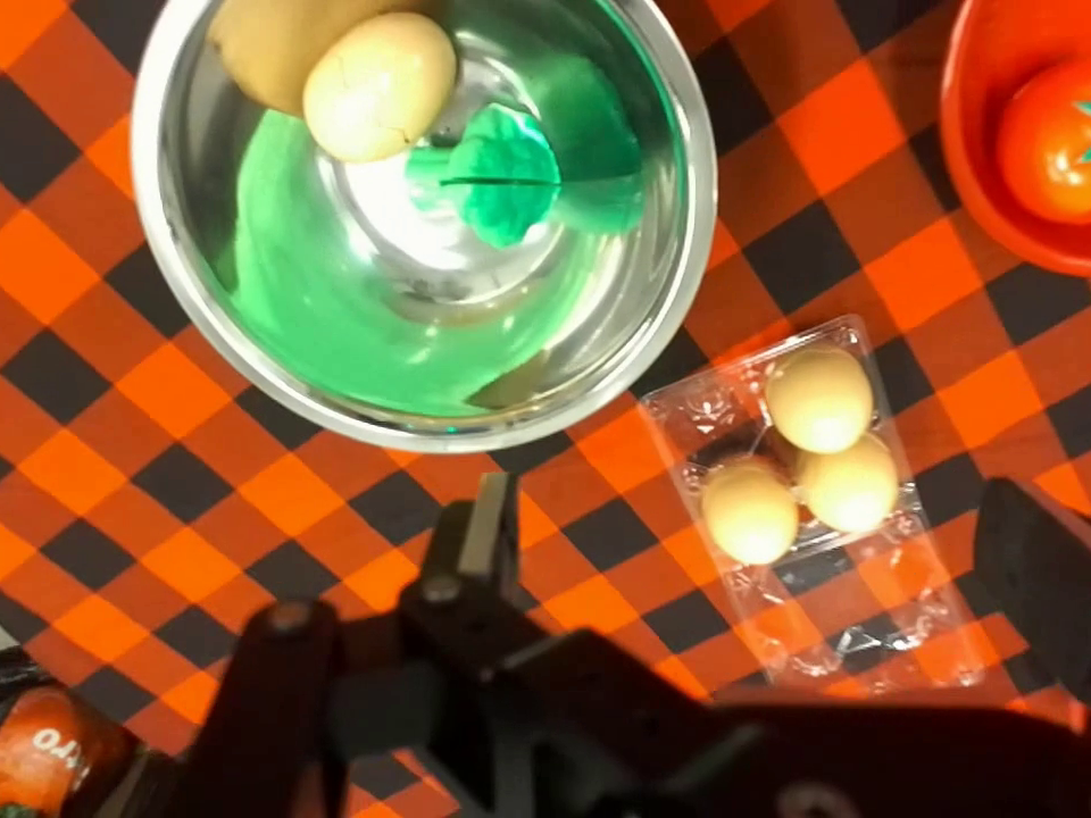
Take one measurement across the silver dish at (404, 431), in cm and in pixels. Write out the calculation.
Physical span: about 20.0 cm
Edges: (143, 227), (711, 227)
Span in the image = 711 - 143 = 568 px
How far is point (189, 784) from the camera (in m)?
0.08
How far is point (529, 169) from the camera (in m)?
0.32
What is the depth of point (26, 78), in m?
0.34
